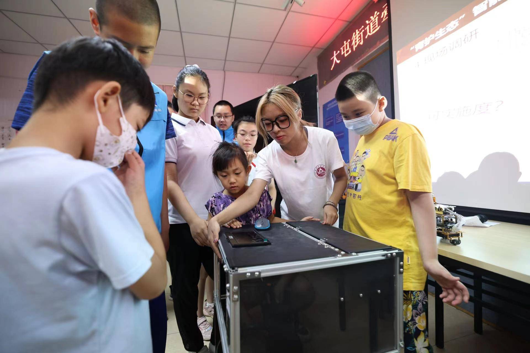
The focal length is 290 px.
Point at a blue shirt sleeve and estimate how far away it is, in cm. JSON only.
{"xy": [26, 99], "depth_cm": 63.0}
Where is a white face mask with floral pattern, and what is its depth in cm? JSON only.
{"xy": [112, 142], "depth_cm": 53.5}
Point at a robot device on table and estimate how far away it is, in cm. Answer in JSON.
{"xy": [448, 223], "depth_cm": 104.5}
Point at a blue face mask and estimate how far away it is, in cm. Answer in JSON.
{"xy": [363, 123], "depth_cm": 97.0}
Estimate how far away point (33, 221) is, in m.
0.444
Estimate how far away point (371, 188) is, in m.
0.934
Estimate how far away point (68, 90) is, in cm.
49.2
